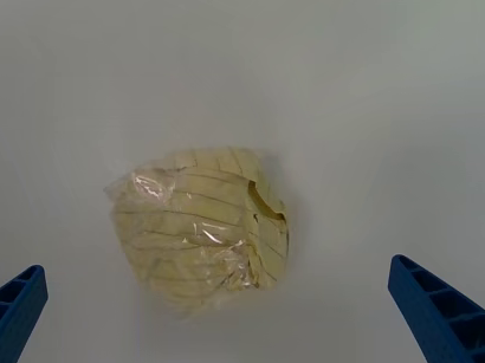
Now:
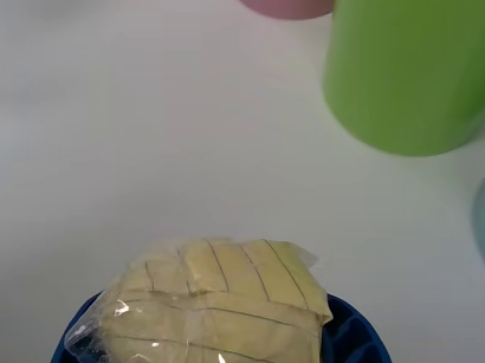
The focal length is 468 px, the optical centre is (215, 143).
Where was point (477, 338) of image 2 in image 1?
out of view
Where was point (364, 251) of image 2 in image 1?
[394, 132]
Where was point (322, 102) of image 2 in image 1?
out of view
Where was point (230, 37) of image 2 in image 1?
out of view
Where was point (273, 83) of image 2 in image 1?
out of view
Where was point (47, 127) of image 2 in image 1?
out of view
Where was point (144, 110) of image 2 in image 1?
out of view
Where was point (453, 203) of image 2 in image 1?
out of view
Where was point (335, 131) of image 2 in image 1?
out of view
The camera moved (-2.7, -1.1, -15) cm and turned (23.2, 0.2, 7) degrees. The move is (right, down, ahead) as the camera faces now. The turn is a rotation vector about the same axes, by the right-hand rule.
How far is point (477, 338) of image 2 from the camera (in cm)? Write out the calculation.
Match in image 1: out of view, so can't triangulate
Estimated depth ≈ 32.0 cm
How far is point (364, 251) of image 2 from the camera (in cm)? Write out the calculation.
Match in image 1: (394, 132)
Lens distortion: small
With the camera's turn undone = (394, 132) rotated by (-23.2, -0.2, -7) degrees = (413, 306)
Parallax in y = 306 − 251 = 55 px
Pixels from centre = 306 − 143 = 163 px
Depth = (focal length × move down − pixels from centre × move ahead) / parallax = (468 × (-1.1) − 163 × (-15)) / 55 = (-514.8 − (-2445)) / 55 = 1930.2 / 55 = 35.1 cm
